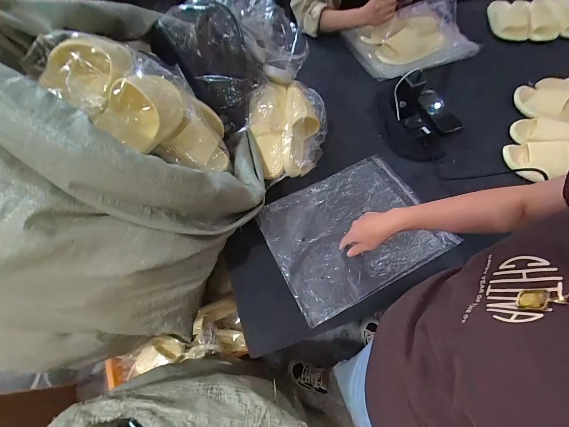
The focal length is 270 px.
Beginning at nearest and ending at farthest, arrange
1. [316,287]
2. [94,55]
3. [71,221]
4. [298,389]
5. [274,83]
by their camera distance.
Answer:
1. [71,221]
2. [94,55]
3. [316,287]
4. [274,83]
5. [298,389]

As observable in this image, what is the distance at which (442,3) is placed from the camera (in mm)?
1272

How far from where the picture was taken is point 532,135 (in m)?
0.804

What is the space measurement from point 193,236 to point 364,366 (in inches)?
15.95

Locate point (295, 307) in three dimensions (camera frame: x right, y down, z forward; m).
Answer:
(0.024, 0.195, 0.566)

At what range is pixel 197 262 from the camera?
1.795 ft

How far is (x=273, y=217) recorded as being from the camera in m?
0.662

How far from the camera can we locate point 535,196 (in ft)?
1.325

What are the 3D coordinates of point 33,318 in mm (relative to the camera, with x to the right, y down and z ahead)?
(-402, 168, 438)

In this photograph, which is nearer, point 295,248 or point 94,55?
point 94,55

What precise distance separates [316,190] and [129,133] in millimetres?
429

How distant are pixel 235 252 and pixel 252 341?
0.624 ft

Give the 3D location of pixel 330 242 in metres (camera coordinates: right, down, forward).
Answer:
(0.108, 0.067, 0.639)

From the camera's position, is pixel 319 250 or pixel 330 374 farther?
pixel 330 374

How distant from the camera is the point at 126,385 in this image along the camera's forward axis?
0.631 m

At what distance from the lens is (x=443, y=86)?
3.253 ft

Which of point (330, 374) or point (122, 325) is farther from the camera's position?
point (330, 374)

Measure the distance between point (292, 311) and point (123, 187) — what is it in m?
0.386

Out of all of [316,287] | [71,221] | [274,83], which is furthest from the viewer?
[274,83]

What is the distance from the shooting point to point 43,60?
42.1 centimetres

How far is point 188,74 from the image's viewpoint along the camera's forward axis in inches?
25.35

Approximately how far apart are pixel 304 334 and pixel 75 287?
15.83 inches

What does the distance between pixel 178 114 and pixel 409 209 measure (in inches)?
17.98
